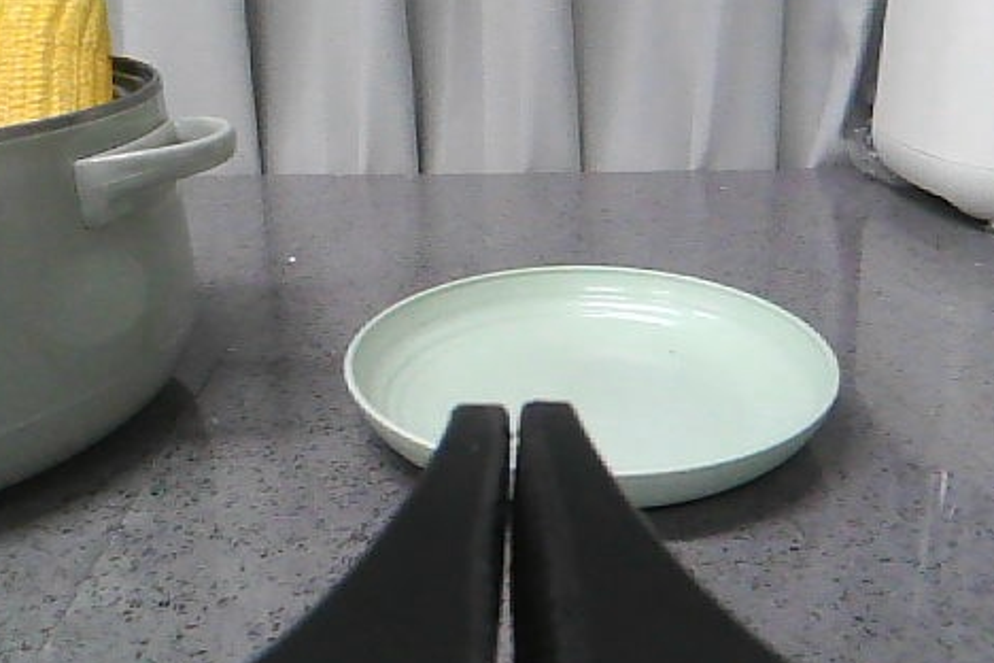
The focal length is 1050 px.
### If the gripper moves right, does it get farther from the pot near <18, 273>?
yep

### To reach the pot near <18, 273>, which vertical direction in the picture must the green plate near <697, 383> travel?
up

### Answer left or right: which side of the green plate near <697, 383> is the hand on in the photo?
left

